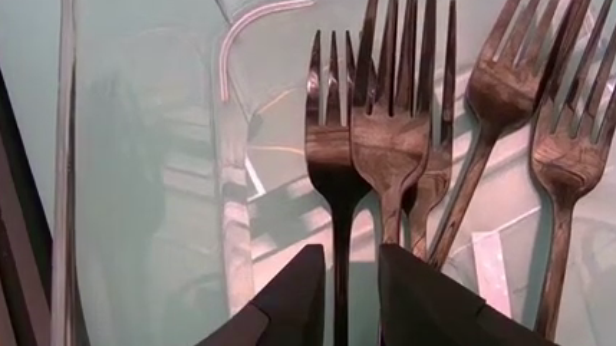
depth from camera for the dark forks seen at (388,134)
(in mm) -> Roughly 156 millimeters.
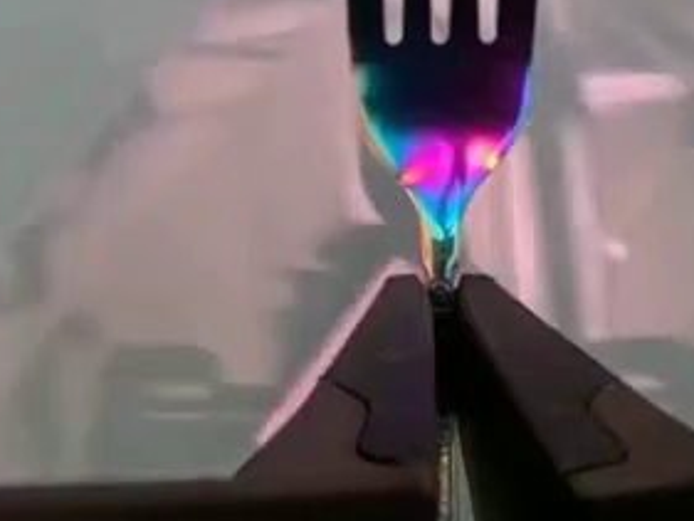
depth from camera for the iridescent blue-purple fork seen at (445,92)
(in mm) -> Roughly 106 millimeters.
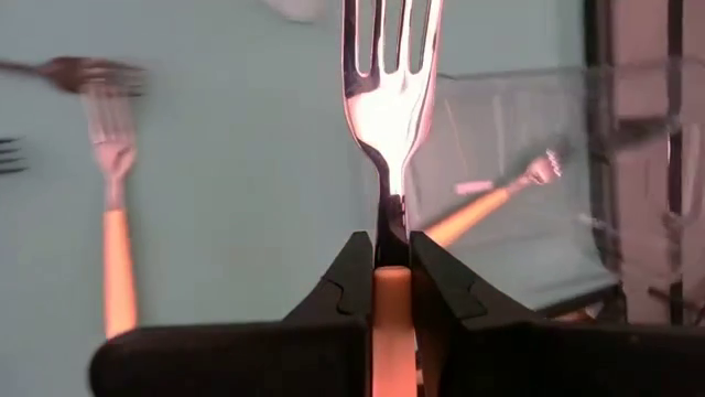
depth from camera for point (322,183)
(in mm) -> Roughly 308 millimeters.
